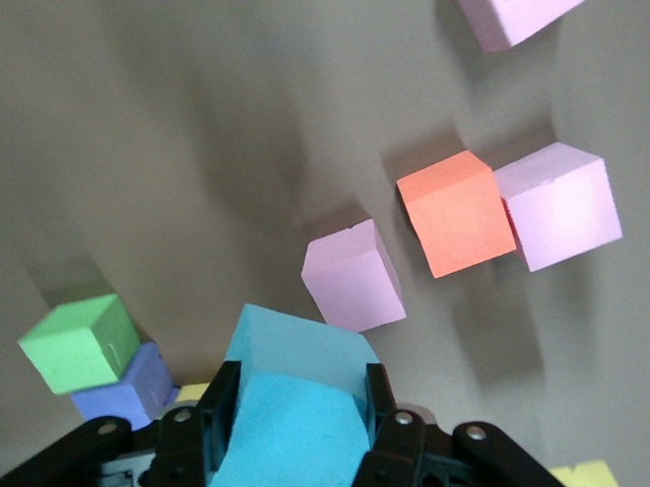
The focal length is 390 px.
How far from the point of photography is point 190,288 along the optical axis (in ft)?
1.213

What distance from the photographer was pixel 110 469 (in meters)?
0.101

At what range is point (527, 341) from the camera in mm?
372

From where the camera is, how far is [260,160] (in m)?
0.317

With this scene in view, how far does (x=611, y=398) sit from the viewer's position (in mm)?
394

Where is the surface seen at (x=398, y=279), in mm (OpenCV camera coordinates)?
(63, 28, 352)

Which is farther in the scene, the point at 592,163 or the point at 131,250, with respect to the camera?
the point at 131,250

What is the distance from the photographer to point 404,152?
308mm

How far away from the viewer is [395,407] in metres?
0.126

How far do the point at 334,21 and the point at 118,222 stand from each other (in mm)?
245

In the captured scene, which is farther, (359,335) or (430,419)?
(430,419)

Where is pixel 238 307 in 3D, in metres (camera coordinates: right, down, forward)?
(-0.086, 0.057, 0.375)

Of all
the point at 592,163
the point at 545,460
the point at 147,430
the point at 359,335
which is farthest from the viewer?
the point at 545,460

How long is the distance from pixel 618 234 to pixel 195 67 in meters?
0.321

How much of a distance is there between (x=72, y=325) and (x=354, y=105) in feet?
0.976

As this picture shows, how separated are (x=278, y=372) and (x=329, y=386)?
1.8 centimetres

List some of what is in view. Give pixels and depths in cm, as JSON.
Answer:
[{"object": "blue block", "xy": [295, 401], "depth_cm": 13.2}]

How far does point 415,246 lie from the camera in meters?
0.340
